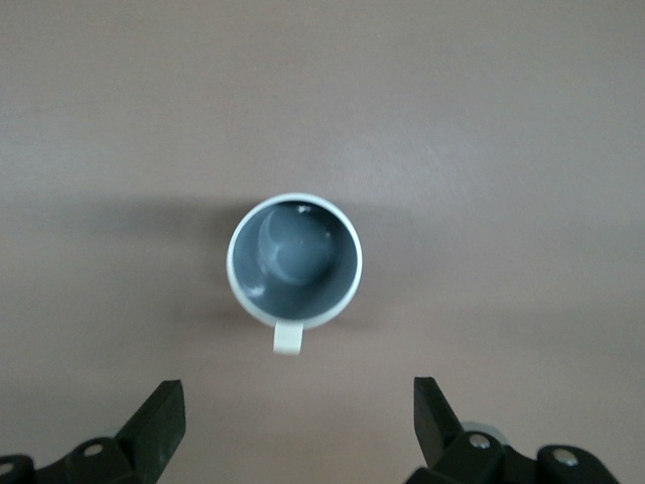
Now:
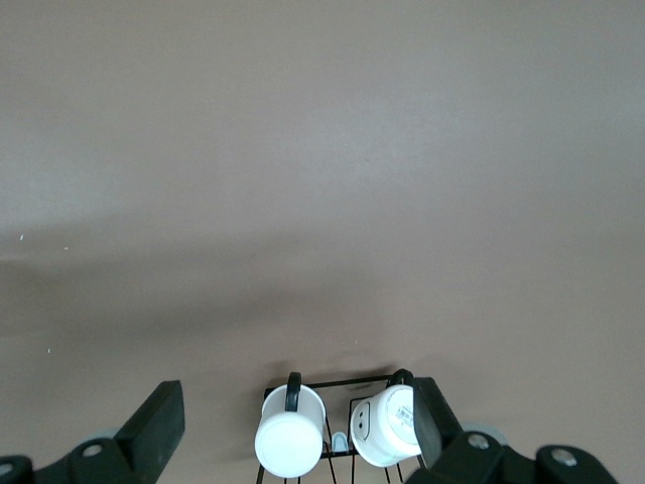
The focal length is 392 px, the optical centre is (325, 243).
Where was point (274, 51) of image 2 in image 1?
[303, 23]
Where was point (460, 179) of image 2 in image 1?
[572, 301]
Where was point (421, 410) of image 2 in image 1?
on the gripper
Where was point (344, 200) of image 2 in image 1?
[372, 299]
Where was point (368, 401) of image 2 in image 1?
out of view
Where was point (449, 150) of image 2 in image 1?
[566, 251]
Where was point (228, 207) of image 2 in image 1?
[171, 274]
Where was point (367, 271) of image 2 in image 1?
[387, 422]
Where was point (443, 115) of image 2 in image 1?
[570, 190]
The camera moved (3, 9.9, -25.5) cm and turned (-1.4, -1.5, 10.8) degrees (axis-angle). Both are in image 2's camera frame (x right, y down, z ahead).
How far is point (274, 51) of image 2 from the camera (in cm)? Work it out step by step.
Same point in image 1: (303, 23)
Lens distortion: small
Without the rotation = (303, 23) rotated by (1.4, 1.5, -10.8) degrees = (271, 18)
Shift in y = 18 − 51 = -33 px
Pixels from centre = 18 − 243 = -225 px
Depth = (focal length × move down − pixels from centre × move ahead) / shift = (392 × 9.9 − (-225) × (-25.5)) / (-33) = (3880.8 − 5737.5) / (-33) = -1856.7 / (-33) = 56.3 cm
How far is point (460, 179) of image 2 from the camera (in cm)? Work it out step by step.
Same point in image 1: (572, 301)
Lens distortion: small
Without the rotation = (572, 301) rotated by (1.4, 1.5, -10.8) degrees = (592, 243)
Shift in x = 592 − 460 = 132 px
Pixels from centre = 592 − 325 = 267 px
Depth = (focal length × move right − pixels from centre × move ahead) / shift = (392 × 3 − 267 × (-25.5)) / 132 = (1176 − (-6808.5)) / 132 = 7984.5 / 132 = 60.5 cm
